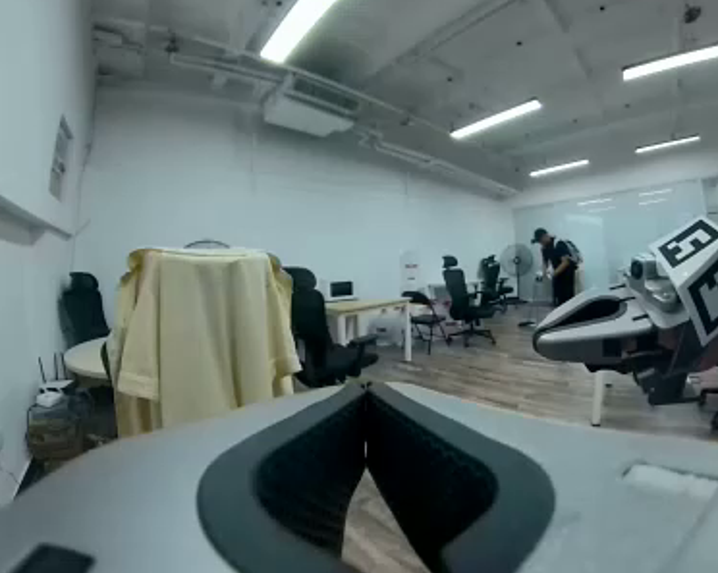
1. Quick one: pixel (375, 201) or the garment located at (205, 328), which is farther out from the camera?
pixel (375, 201)
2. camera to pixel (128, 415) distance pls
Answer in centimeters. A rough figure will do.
54 centimeters
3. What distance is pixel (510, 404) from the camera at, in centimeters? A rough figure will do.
219 centimeters
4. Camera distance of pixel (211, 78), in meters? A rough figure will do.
2.57 meters
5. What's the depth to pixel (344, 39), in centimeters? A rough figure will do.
241 centimeters
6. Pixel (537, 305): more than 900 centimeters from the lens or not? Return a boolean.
false
